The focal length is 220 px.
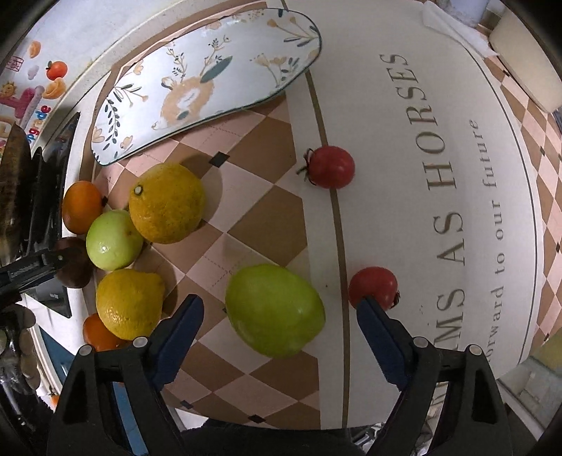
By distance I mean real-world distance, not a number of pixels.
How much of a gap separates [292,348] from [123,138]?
0.877 ft

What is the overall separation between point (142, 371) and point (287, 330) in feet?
0.252

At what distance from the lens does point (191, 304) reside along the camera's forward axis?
0.098m

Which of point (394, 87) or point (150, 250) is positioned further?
point (150, 250)

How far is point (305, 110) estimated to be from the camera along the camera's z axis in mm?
149

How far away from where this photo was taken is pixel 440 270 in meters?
0.128

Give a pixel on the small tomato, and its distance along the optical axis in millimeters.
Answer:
(373, 287), 120 millimeters

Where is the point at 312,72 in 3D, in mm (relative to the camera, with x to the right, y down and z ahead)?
(29, -146, 147)

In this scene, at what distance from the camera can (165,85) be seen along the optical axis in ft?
0.564

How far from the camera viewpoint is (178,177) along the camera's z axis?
12.6 cm

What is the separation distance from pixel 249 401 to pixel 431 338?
167 mm

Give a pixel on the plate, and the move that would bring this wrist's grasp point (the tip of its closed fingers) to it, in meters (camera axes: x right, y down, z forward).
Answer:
(197,84), offset (-0.082, -0.189, 0.033)

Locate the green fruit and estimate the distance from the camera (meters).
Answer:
[275,310], 0.109 meters

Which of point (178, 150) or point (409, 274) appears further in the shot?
point (178, 150)

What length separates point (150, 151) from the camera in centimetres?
18.1

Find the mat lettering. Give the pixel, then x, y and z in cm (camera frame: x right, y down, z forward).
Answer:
[446, 224], at (12.5, -1.1, 12.7)

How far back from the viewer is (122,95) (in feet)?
0.595

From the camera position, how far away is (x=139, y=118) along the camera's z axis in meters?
0.178

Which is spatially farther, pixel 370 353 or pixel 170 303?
pixel 170 303

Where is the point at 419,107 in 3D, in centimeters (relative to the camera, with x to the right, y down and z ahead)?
(11.8, -11.1, 12.9)

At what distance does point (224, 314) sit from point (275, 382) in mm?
73
